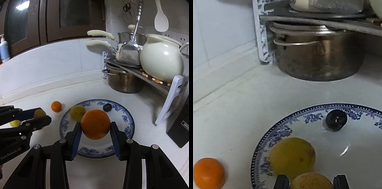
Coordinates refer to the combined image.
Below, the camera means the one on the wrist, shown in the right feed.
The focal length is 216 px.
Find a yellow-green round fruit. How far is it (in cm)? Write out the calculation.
Position in the image: (292, 157)
Opposite edges: (271, 168), (313, 147)
Size in pixels = √((313 − 271)² + (168 − 147)²) = 47 px
Actual size ≈ 4.9 cm
Distance = focal length × actual size ÷ size in pixels = 216 × 4.9 ÷ 47 = 22.5 cm
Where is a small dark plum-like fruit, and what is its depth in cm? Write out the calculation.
Position in the image: (336, 120)
Opposite edges: (329, 130), (341, 110)
Size in pixels = √((341 − 329)² + (130 − 110)²) = 23 px
Actual size ≈ 3.2 cm
Distance = focal length × actual size ÷ size in pixels = 216 × 3.2 ÷ 23 = 30.1 cm
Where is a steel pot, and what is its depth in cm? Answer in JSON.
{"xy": [319, 57], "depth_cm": 38.2}
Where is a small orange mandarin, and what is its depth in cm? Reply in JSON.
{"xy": [208, 174], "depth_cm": 21.4}
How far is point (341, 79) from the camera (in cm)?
42.3
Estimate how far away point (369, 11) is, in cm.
33.0
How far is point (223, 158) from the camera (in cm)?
27.0
